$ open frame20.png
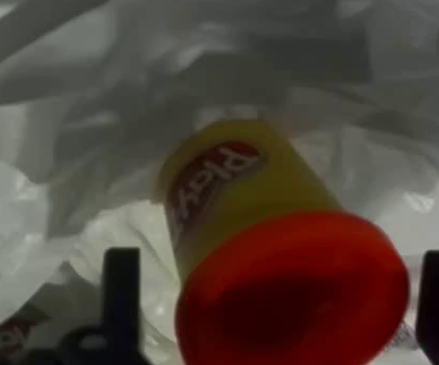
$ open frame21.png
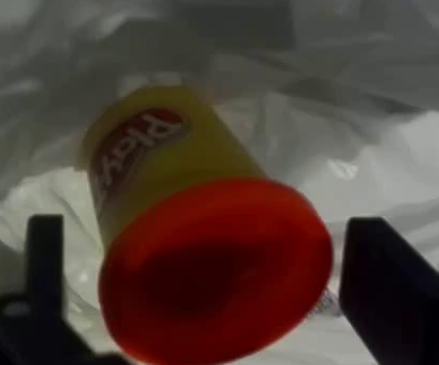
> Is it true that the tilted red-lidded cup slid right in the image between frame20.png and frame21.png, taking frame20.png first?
no
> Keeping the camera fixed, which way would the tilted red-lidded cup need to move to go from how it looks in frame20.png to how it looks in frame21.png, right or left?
left
